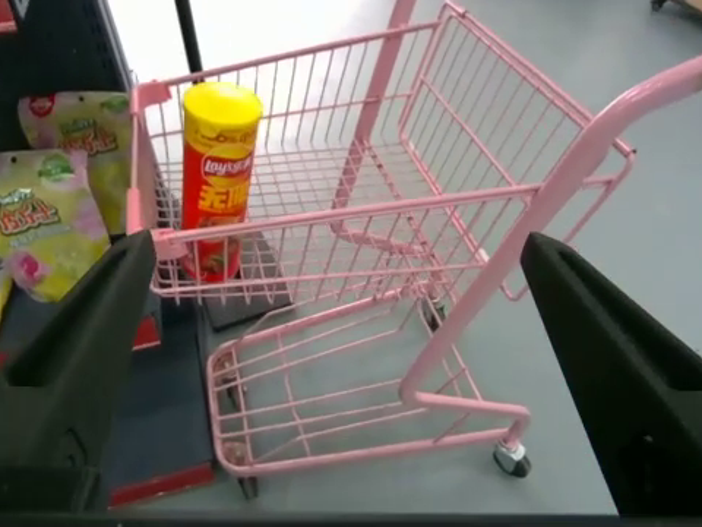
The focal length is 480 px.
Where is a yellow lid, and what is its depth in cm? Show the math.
Location: (221, 103)
Edge pixels: (183, 105), (262, 105)
Apparent size = 262 − 183 = 79 px
True size ≈ 6.7 cm
Depth = focal length × true size / apparent size = 480 × 6.7 / 79 = 40.7 cm
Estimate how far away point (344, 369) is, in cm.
113.9
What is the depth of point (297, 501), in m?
0.972
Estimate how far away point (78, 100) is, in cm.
65.7
